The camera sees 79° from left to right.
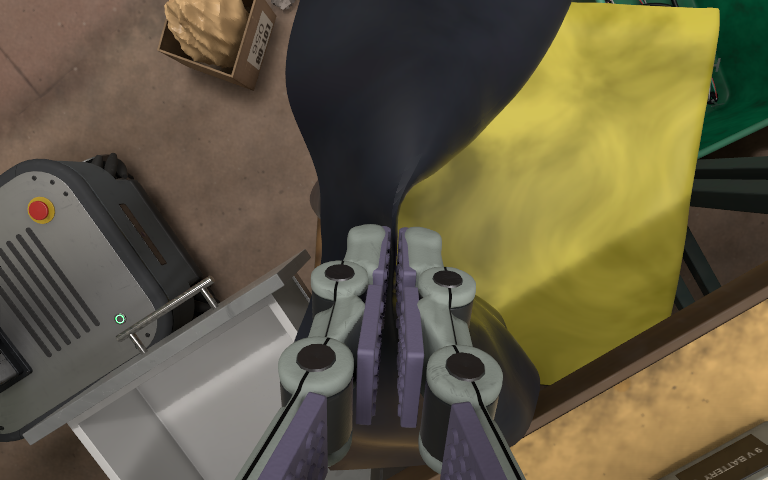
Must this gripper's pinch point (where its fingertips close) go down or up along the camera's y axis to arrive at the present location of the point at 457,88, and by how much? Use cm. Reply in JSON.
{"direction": "up", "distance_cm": 6.6}

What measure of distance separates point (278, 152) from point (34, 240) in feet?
1.577

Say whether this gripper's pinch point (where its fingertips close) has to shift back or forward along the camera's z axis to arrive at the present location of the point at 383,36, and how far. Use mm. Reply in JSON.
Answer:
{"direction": "forward", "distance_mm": 30}

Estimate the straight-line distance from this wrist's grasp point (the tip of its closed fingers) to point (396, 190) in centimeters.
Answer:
3.0

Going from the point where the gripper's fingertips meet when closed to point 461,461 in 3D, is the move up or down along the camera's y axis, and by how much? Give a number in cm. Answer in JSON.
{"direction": "down", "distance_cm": 2.5}

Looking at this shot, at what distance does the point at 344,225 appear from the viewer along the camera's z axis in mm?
184

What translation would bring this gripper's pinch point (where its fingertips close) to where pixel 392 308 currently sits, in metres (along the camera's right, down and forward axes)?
(0.000, 0.009, 0.012)

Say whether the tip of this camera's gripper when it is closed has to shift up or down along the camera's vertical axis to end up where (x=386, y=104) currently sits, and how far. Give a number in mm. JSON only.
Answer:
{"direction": "up", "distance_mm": 59}

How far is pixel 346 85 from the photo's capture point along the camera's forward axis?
168 mm

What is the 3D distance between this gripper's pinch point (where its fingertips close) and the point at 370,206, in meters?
0.034

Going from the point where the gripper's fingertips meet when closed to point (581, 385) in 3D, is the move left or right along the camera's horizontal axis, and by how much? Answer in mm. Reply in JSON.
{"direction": "right", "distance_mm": 133}

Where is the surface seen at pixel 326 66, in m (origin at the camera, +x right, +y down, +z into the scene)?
(-0.021, -0.064, 0.174)

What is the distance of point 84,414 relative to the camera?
630 millimetres

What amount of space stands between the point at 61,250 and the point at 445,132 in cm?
89.6

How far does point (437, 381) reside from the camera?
89 mm

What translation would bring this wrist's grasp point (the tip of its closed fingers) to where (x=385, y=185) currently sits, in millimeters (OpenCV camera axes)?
(-2, -31, 11)

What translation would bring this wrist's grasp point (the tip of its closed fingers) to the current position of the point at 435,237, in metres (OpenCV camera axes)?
(0.013, -0.014, 0.003)

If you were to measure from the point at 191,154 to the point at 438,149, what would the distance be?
101.3 centimetres

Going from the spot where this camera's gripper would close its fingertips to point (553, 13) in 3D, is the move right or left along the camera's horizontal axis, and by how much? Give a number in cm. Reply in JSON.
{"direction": "right", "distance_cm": 6.8}

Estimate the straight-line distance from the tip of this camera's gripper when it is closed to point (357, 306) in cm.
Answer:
3.1
